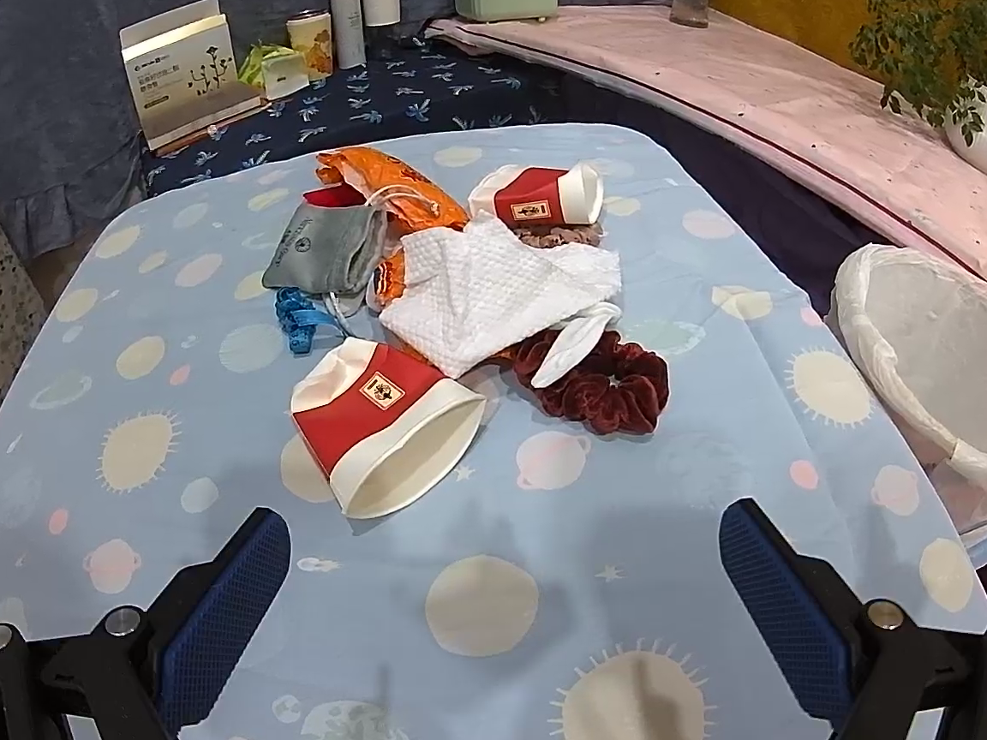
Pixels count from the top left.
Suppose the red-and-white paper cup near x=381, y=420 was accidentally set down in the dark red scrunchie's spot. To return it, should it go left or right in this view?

left

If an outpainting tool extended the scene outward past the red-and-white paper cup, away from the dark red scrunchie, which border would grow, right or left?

left

